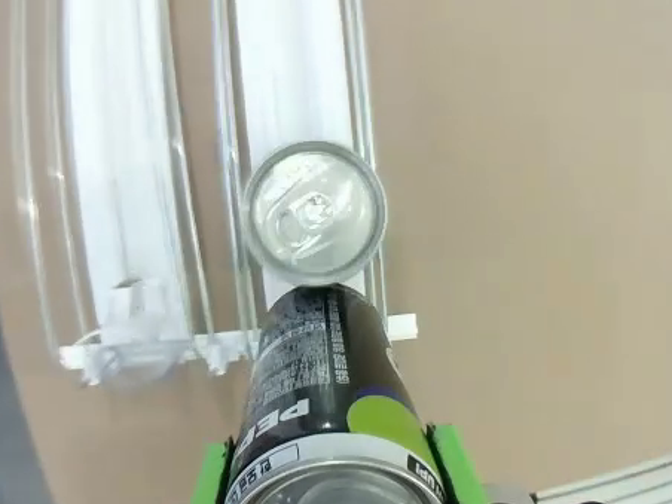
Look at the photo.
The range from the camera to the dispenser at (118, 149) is 0.328 meters.
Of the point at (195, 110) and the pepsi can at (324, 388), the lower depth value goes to the pepsi can at (324, 388).
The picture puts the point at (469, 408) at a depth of 0.374 meters.
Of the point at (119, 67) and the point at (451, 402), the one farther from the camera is the point at (451, 402).
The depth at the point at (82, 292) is 0.342 meters.
